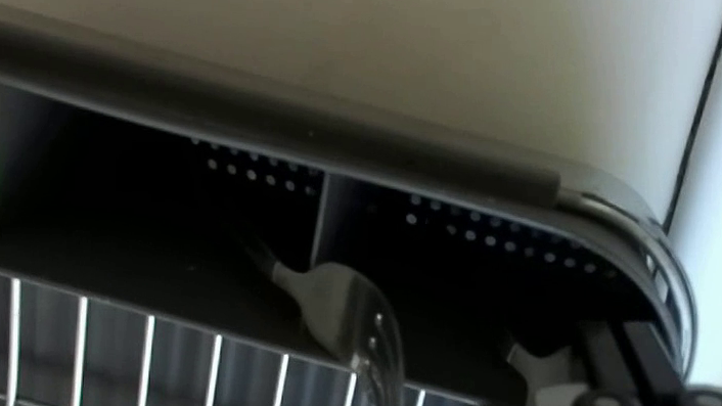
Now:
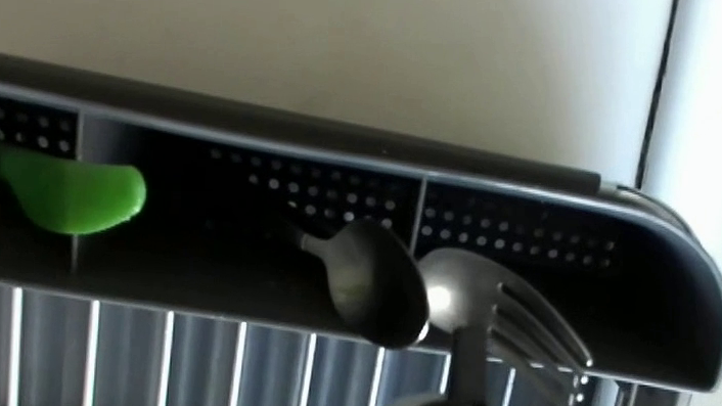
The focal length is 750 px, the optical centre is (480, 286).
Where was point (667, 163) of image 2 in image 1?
[712, 162]
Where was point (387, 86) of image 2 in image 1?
[402, 54]
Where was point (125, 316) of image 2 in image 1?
hidden
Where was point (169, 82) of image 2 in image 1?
[183, 38]
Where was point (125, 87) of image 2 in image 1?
[37, 47]
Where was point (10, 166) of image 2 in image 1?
out of view
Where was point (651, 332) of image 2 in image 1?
hidden
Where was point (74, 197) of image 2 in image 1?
out of view
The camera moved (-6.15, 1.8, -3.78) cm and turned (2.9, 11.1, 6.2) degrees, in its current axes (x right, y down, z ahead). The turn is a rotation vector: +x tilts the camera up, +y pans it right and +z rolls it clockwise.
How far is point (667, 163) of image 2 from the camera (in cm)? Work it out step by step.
Same point in image 1: (712, 162)
Lens distortion: small
Corrected for the turn = (712, 162) rotated by (-2.9, -11.1, -6.2) degrees = (547, 189)
Disparity in x = 547 − 667 = -120 px
Pixels from centre = 547 − 480 = 67 px
Depth = (focal length × move right − pixels from centre × move ahead) / disparity = (750 × (-6.15) − 67 × (-3.78)) / (-120) = (-4612.5 − (-253.26)) / (-120) = -4359.24 / (-120) = 36.3 cm
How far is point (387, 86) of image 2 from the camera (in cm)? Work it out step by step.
Same point in image 1: (402, 54)
Lens distortion: small
Corrected for the turn = (402, 54) rotated by (-2.9, -11.1, -6.2) degrees = (229, 104)
Disparity in x = 229 − 387 = -158 px
Pixels from centre = 229 − 480 = -251 px
Depth = (focal length × move right − pixels from centre × move ahead) / disparity = (750 × (-6.15) − (-251) × (-3.78)) / (-158) = (-4612.5 − 948.78) / (-158) = -5561.28 / (-158) = 35.2 cm
